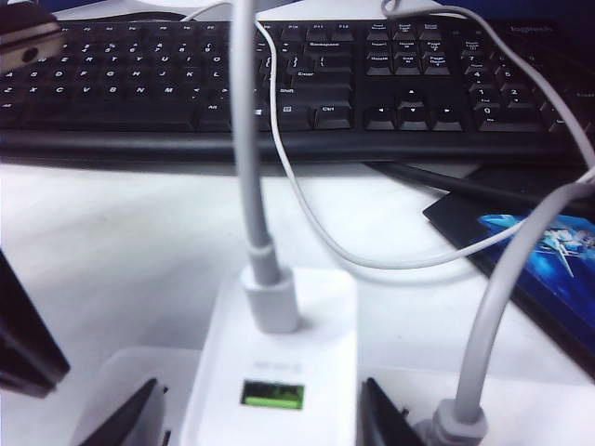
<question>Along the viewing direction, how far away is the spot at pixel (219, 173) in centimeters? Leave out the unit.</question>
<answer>27.0</answer>
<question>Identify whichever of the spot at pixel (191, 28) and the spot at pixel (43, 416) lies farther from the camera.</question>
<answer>spot at pixel (191, 28)</answer>
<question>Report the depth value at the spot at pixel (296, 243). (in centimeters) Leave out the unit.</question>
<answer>23.0</answer>
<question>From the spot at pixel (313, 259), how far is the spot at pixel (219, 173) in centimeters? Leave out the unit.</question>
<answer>9.1</answer>
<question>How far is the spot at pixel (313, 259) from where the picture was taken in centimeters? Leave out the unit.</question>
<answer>22.2</answer>
